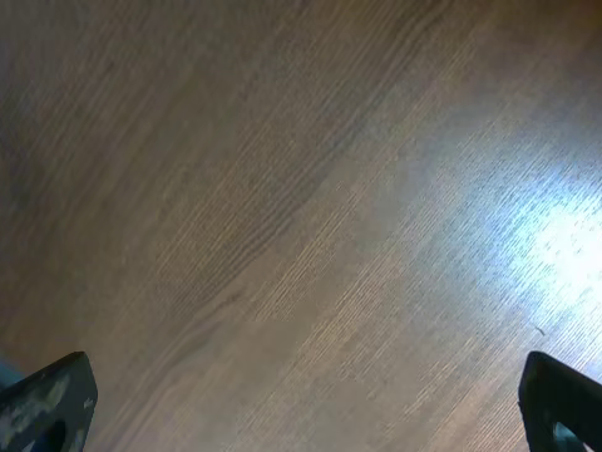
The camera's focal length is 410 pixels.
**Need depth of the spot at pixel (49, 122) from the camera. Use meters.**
0.318 m

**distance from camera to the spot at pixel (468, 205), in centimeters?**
32.7 cm

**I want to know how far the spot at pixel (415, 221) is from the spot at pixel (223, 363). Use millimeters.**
202 mm

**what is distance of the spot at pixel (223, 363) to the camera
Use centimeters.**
35.2 cm

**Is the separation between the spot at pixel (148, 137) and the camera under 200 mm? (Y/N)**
N

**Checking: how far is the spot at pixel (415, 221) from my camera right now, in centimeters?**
33.0 cm

